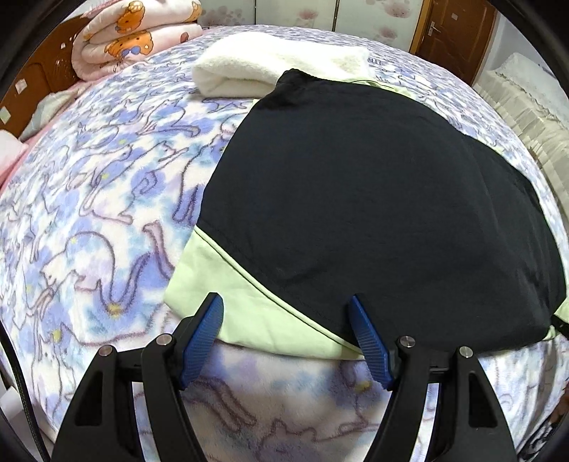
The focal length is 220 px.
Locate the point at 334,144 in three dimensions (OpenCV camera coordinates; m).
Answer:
(0.045, -0.085, 0.175)

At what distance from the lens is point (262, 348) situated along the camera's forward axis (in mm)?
112

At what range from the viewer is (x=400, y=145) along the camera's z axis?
0.570ft

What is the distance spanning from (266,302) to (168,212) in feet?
0.355

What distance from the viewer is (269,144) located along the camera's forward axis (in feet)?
0.564

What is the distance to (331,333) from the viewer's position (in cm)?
11.2

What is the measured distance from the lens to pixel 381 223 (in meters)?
0.140

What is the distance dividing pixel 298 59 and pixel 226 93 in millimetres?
115

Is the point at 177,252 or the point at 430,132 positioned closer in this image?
the point at 177,252

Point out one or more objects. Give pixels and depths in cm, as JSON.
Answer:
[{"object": "black-and-green garment", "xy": [373, 198], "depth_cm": 14.9}, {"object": "floral bedspread", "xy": [106, 198], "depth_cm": 15.9}]

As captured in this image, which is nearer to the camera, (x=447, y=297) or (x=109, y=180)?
(x=447, y=297)

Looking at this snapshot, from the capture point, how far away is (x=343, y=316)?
0.380ft

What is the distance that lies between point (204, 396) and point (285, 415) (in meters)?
0.049

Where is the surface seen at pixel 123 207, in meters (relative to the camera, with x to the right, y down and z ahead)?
(-0.142, -0.030, 0.156)

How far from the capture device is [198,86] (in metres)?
0.250

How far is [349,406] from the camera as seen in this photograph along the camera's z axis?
3.96 inches

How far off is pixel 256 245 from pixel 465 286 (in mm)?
154

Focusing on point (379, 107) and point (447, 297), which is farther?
point (379, 107)
